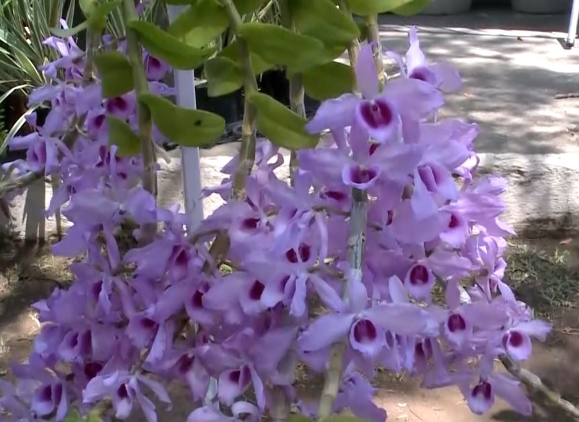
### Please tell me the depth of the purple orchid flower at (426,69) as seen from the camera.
105.6 cm

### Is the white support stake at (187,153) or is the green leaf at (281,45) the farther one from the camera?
the white support stake

